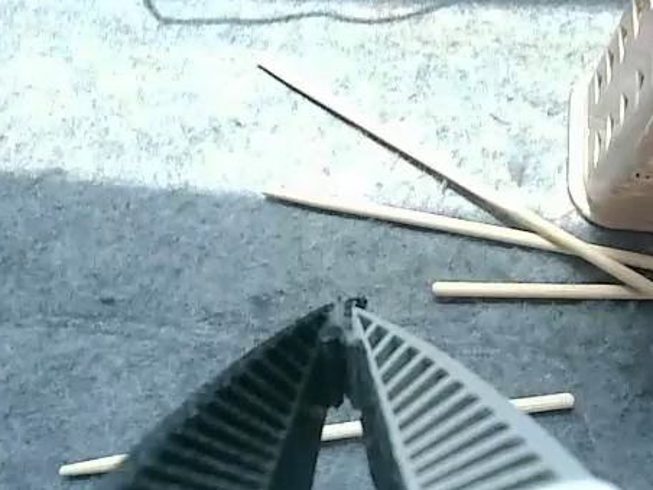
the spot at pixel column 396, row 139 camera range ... 10.8 inches.
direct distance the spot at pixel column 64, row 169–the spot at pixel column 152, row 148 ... 1.5 inches.
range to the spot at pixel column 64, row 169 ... 11.6 inches.
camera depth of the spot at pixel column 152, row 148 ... 11.5 inches.
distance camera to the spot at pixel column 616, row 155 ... 8.2 inches.
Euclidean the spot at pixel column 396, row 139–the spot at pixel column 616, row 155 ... 3.7 inches.
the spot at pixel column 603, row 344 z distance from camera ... 9.5 inches.
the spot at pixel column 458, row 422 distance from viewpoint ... 3.7 inches.
